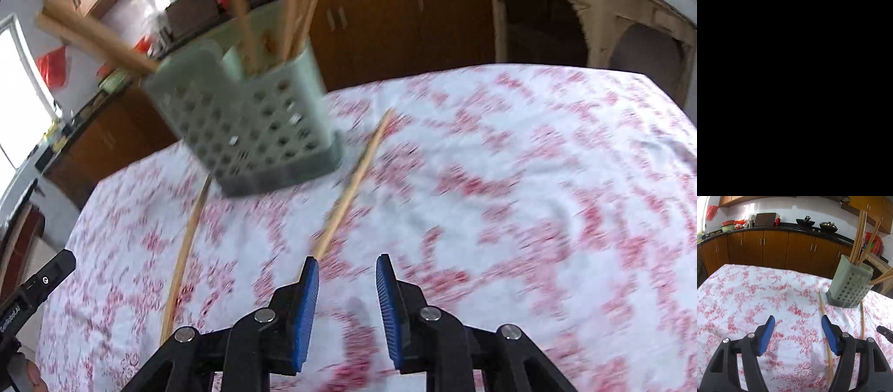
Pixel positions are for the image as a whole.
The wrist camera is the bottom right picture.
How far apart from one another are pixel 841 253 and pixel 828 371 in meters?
1.465

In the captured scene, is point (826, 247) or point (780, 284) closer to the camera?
point (780, 284)

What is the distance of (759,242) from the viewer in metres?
1.178

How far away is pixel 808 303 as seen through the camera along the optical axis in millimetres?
262

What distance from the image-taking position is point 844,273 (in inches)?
8.00

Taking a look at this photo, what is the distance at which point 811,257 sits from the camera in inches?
51.45

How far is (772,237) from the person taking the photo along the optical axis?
44.11 inches

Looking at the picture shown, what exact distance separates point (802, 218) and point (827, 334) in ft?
6.210

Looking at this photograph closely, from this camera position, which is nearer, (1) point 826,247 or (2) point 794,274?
(2) point 794,274

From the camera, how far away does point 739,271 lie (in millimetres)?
332

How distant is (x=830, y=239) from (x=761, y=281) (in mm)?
1228

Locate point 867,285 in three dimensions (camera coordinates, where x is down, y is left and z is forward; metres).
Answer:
(-0.024, -0.210, 0.206)

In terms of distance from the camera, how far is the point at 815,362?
14.2 cm

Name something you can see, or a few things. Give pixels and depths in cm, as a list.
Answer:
- floral tablecloth (738, 301): 22.3 cm
- pale green perforated utensil holder (849, 285): 21.3 cm

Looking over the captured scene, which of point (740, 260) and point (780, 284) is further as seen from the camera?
point (740, 260)

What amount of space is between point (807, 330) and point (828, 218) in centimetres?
193.3

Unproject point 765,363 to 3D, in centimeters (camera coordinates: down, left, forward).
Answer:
(12.8, 5.6, 12.8)

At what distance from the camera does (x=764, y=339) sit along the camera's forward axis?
0.077 metres
